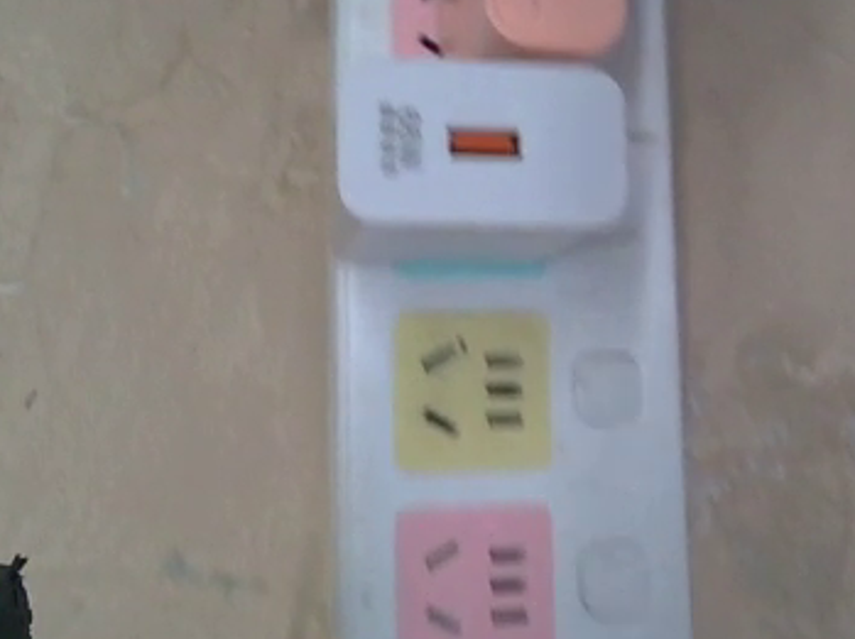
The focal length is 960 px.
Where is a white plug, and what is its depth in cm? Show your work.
Position in the image: (471, 162)
Edge pixels: (339, 161), (625, 161)
Apparent span = 625 − 339 = 286 px
Real span ≈ 4.9 cm
Depth = focal length × real span ÷ apparent span = 960 × 4.9 ÷ 286 = 16.4 cm
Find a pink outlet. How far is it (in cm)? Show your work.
Position in the image: (476, 593)
Edge pixels: (399, 592), (553, 589)
Apparent span = √((553 − 399)² + (592 − 589)²) = 154 px
Real span ≈ 3.3 cm
Depth = focal length × real span ÷ apparent span = 960 × 3.3 ÷ 154 = 20.6 cm
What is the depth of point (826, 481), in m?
0.290
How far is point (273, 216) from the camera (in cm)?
25.2
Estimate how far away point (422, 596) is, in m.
0.199
